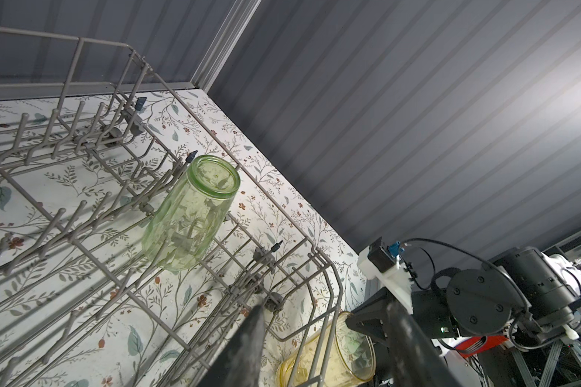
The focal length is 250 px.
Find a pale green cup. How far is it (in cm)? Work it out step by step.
Position in the image: (190, 218)
Opposite edges: (160, 267), (222, 159)
Span in the image = √((222 − 160)² + (267 − 159)²) = 125 px
Actual span ≈ 15.6 cm
Depth = focal length × actual span ÷ span in the image = 250 × 15.6 ÷ 125 = 31.2 cm
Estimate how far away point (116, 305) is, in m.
0.30
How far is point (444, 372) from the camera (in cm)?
6.4
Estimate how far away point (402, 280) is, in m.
0.32
